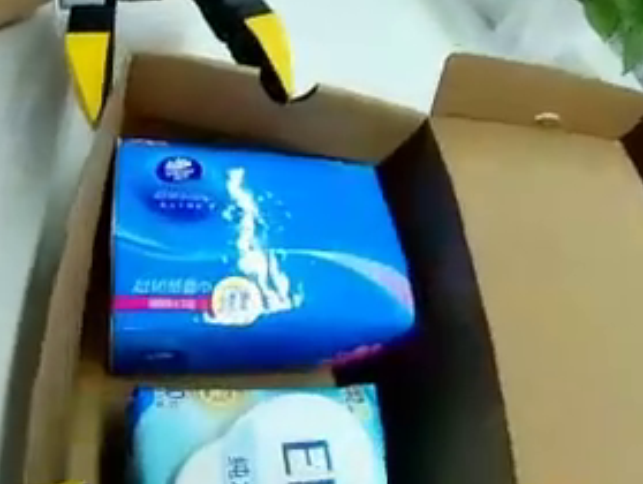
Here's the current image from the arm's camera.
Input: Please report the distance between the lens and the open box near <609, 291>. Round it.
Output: It's roughly 20 cm from the lens.
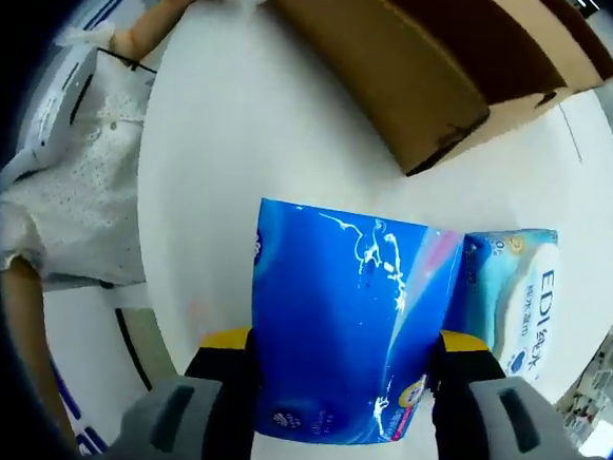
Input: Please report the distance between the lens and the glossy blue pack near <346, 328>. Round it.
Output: It's roughly 8 cm from the lens.
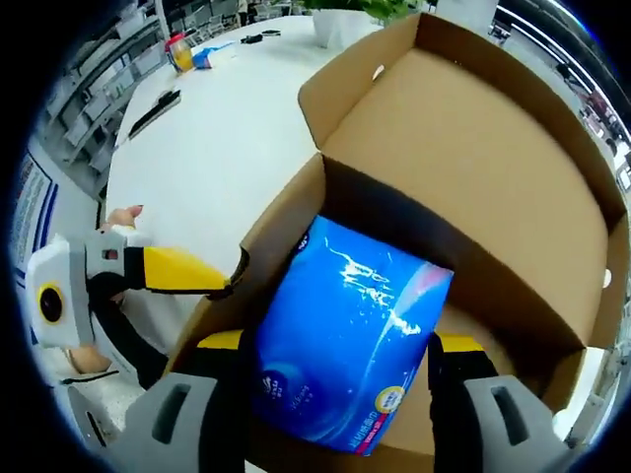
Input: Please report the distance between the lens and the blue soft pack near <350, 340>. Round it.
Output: It's roughly 9 cm from the lens.
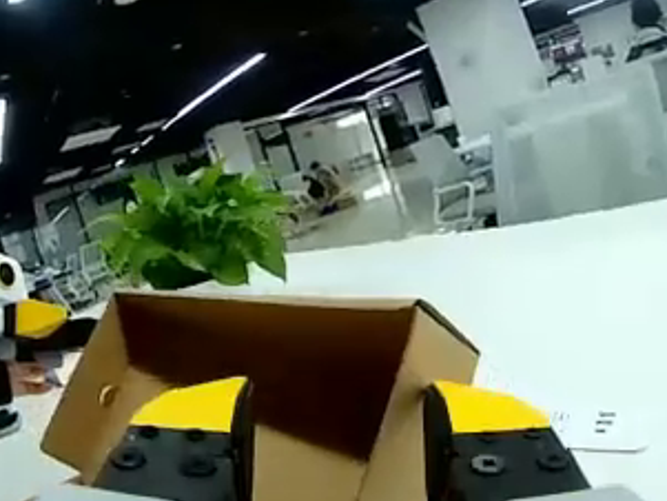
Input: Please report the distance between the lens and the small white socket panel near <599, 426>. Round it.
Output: It's roughly 31 cm from the lens.
